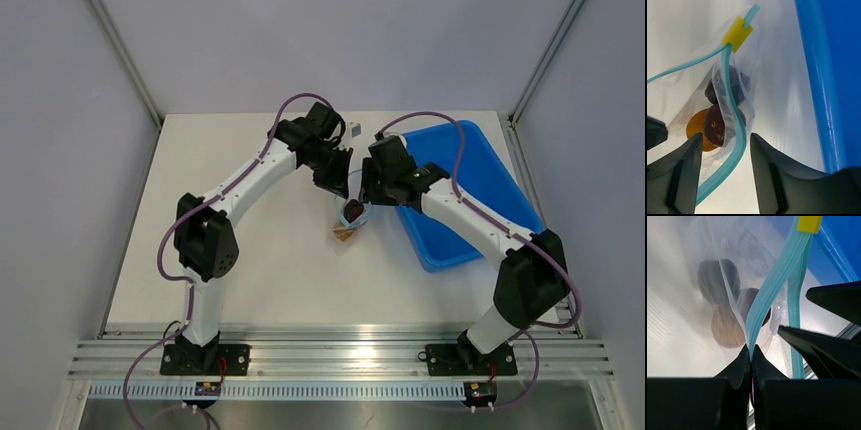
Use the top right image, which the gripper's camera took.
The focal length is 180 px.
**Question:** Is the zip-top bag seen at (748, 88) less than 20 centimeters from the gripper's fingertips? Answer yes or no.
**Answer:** yes

